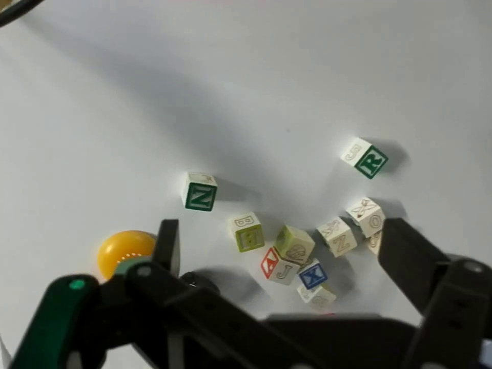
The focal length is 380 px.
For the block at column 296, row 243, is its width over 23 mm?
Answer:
yes
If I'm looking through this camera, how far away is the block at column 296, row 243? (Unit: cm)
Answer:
42.7
